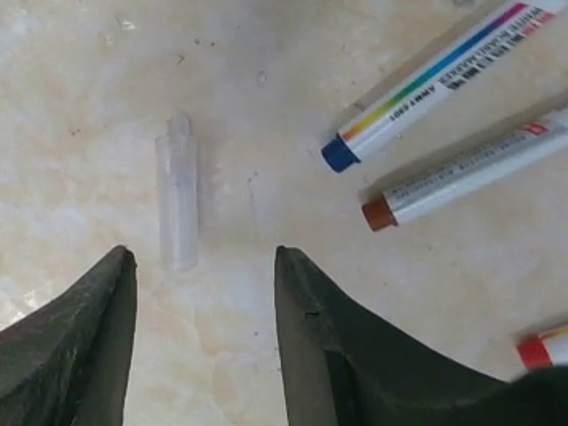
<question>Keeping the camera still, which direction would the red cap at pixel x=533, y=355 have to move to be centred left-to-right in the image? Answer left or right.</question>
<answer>left</answer>
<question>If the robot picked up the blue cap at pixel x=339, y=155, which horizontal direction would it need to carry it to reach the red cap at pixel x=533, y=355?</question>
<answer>right</answer>
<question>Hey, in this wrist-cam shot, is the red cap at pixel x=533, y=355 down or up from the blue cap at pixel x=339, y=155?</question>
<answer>down</answer>
